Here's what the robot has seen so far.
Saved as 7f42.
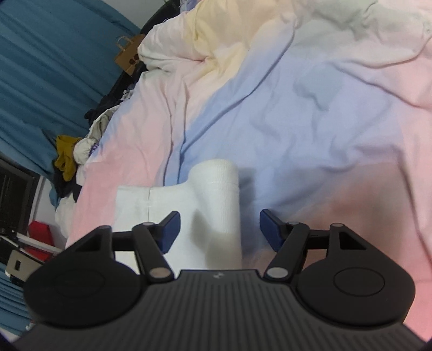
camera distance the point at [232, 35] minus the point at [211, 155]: 1.5 inches
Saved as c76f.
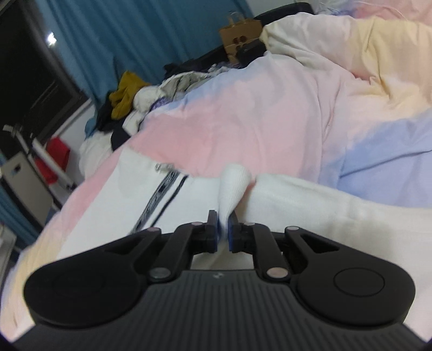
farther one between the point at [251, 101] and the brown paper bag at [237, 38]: The brown paper bag at [237, 38]
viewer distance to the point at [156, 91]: 34.3 inches
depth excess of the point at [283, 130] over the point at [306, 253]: 6.3 inches
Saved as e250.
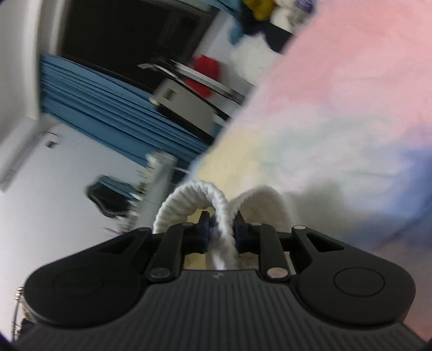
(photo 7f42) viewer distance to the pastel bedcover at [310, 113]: 6.8 inches
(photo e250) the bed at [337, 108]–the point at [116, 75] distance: 77.5 inches
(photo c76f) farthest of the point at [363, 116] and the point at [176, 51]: The point at [176, 51]
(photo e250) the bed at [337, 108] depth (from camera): 9.3 inches
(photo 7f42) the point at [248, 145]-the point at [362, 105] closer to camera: The point at [362, 105]
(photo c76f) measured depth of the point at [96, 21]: 35.8 inches
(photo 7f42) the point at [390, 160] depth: 4.2 inches
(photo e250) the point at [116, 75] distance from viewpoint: 63.0 inches
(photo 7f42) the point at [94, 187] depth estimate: 15.6 inches
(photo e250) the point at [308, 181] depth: 10.0 inches
